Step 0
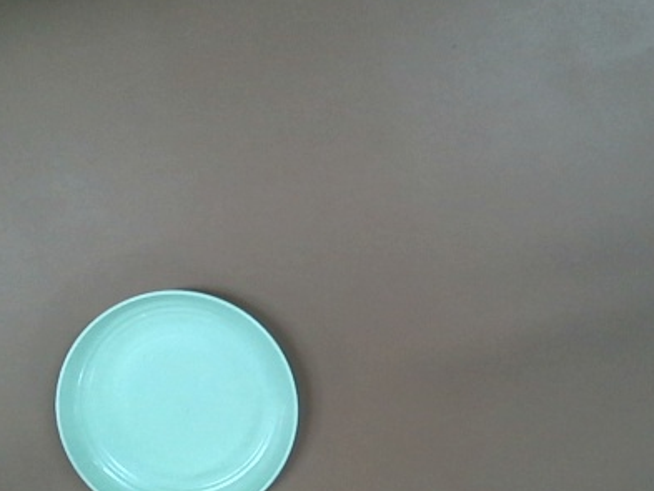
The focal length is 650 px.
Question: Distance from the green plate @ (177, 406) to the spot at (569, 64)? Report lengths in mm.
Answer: approximately 426 millimeters

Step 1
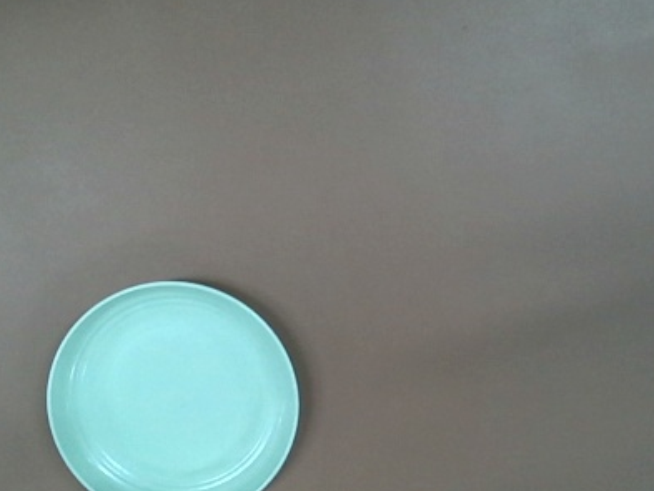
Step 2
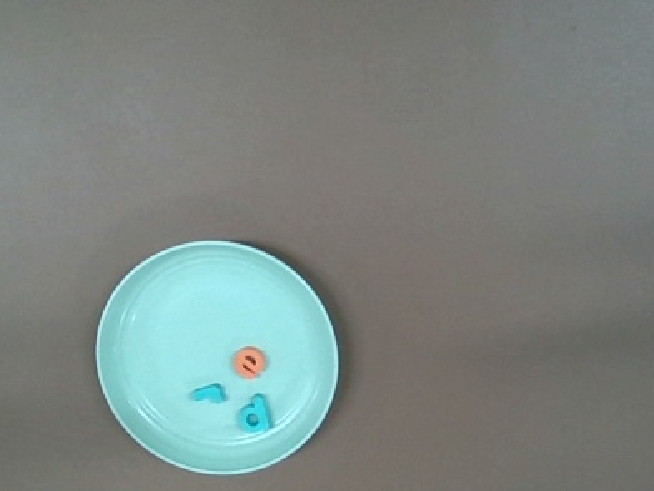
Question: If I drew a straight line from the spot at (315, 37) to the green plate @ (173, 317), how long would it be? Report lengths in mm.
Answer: approximately 246 millimeters

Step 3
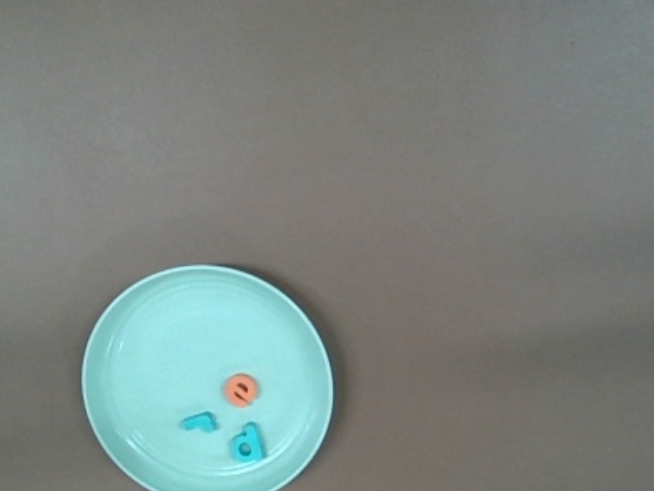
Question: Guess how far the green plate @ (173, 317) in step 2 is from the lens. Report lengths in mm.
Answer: approximately 526 millimeters

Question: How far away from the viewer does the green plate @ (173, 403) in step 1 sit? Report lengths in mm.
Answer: approximately 511 millimeters

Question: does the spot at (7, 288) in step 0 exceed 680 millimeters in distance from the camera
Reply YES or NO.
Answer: NO

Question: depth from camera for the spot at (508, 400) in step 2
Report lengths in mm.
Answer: approximately 534 millimeters

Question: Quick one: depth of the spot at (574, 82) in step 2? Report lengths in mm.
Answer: approximately 500 millimeters

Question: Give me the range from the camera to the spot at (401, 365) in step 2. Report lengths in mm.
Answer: approximately 532 millimeters

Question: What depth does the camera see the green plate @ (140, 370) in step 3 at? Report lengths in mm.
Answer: approximately 508 millimeters

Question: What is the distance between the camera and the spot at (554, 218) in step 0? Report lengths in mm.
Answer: approximately 548 millimeters

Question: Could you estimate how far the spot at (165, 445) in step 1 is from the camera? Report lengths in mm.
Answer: approximately 513 millimeters

